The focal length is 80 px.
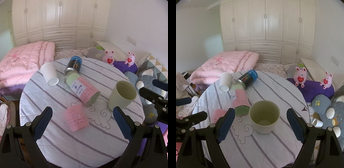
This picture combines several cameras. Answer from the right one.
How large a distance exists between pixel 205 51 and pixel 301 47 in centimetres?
295.1

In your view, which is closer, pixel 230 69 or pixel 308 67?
pixel 230 69

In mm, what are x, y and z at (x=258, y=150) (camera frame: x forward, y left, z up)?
(178, 6, -199)

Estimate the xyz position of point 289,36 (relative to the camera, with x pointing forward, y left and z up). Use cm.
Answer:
(151.6, -66.0, 109.9)

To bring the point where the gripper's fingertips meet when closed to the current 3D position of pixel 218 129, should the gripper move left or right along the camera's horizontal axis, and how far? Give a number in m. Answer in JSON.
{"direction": "left", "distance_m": 0.044}

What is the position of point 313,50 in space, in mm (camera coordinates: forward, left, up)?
(1467, -1264, 817)

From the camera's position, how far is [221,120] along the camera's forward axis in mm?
78

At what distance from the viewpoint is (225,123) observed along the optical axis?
7.7 centimetres

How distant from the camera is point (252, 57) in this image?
136.7cm

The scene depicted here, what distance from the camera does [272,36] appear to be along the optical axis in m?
1.603

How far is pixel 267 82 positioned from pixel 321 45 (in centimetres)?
154.0

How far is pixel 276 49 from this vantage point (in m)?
1.778

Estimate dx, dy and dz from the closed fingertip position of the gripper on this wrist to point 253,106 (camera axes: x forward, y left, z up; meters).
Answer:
(0.078, 0.018, -0.016)

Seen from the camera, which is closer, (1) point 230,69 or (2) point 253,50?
(1) point 230,69

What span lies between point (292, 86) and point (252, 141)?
0.331m

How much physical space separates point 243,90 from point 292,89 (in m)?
0.243

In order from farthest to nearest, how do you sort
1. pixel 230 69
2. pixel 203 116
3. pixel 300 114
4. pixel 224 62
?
pixel 224 62 > pixel 230 69 > pixel 300 114 > pixel 203 116

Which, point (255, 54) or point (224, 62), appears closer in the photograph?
point (224, 62)

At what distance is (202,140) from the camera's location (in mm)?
177

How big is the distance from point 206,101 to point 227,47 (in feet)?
6.675

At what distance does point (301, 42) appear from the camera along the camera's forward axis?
1.513m

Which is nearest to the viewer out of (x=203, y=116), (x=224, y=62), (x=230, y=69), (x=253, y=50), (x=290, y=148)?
(x=203, y=116)

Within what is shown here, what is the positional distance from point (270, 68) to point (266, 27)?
3.320ft

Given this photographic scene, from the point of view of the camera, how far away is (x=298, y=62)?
1846mm

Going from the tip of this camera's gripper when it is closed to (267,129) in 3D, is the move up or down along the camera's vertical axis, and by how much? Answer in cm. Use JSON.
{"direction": "down", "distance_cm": 7.4}

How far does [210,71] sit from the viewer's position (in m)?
0.893

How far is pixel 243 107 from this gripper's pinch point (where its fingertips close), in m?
0.147
